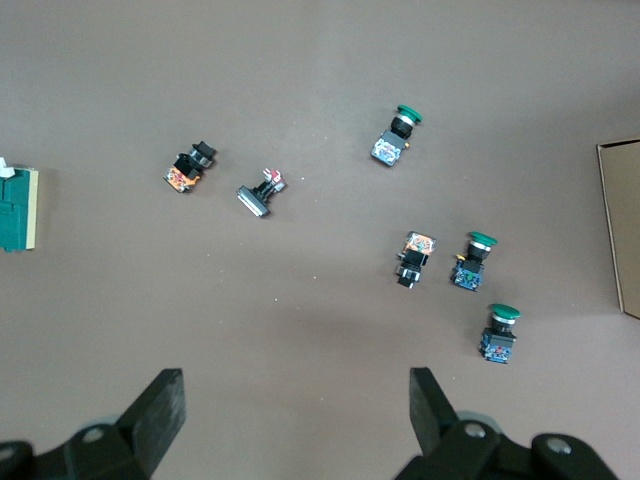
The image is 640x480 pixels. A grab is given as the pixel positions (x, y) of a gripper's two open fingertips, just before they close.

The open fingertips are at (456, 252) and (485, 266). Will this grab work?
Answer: Yes

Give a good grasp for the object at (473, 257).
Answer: [[453, 253], [487, 266]]

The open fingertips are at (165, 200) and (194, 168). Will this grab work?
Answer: No

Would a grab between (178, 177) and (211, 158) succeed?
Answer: No

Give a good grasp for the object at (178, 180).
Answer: [[182, 152], [207, 183]]

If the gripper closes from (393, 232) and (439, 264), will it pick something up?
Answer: Yes

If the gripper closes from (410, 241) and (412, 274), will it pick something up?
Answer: No

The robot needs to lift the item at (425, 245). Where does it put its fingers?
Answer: [[394, 252], [429, 266]]

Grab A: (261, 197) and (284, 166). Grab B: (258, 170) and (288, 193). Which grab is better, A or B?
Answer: B

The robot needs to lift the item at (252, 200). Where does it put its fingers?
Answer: [[244, 209], [288, 174]]

